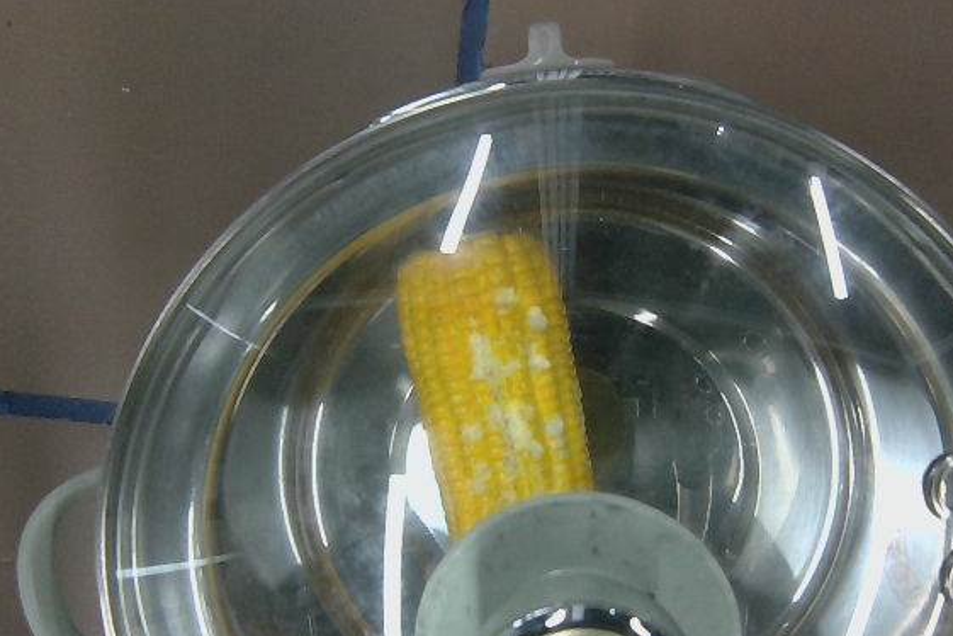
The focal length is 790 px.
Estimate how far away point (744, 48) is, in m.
0.294
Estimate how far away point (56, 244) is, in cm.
31.6
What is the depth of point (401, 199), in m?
0.194
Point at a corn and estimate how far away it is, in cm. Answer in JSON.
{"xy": [486, 340], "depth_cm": 23.0}
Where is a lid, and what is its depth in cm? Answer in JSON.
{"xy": [811, 383], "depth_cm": 25.6}
